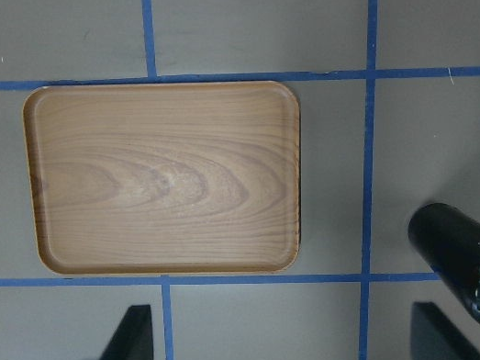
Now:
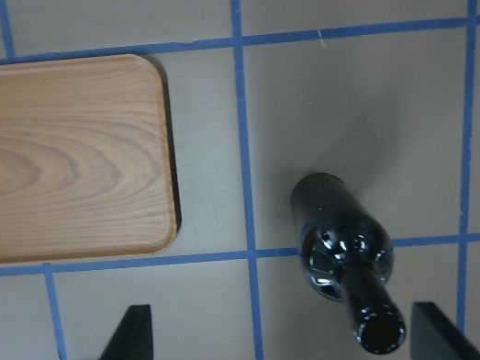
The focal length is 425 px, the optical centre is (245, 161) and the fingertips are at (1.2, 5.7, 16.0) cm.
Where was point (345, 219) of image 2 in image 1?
out of view
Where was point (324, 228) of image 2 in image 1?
out of view
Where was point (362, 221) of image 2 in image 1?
out of view
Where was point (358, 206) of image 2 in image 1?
out of view
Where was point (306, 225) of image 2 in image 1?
[461, 259]
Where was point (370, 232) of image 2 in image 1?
out of view
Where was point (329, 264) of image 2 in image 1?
out of view
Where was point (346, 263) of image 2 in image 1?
out of view
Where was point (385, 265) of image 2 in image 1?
out of view
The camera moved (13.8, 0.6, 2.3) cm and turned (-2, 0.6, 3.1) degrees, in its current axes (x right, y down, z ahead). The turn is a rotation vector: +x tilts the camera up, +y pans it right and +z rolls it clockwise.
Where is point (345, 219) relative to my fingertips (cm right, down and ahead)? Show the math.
Match in image 1: out of view, so can't triangulate
Depth by eye ≈ 32.6 cm
Right of the camera = (x − centre x) × depth / focal length = (345 − 245) × 32.6 / 425 = 7.7 cm
Down from the camera = (y − centre y) × depth / focal length = (219 − 161) × 32.6 / 425 = 4.4 cm
From the fingertips = (right, down, depth) − fingertips = (7.7, 4.4, 32.6) − (1.2, 5.7, 16.0) = (6.5, -1.3, 16.6) cm
If I closed now, would that point be between the fingertips? no
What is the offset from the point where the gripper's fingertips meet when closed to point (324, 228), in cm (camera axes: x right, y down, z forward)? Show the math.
Match in image 1: out of view, so can't triangulate
Depth by eye ≈ 32.8 cm
Right of the camera = (x − centre x) × depth / focal length = (324 − 245) × 32.8 / 425 = 6.1 cm
Down from the camera = (y − centre y) × depth / focal length = (228 − 161) × 32.8 / 425 = 5.2 cm
From the fingertips = (right, down, depth) − fingertips = (6.1, 5.2, 32.8) − (1.2, 5.7, 16.0) = (4.9, -0.5, 16.8) cm
If I closed now, would that point be between the fingertips? no
